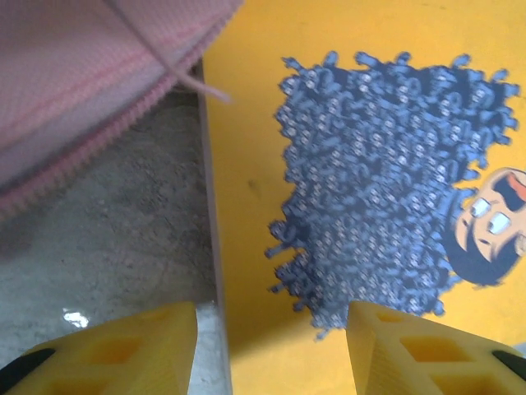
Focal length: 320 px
Q: What is the Euclidean distance from the gripper fingertips to the yellow book near x=367, y=144? Measure in centimetres.
A: The gap is 5.8 cm.
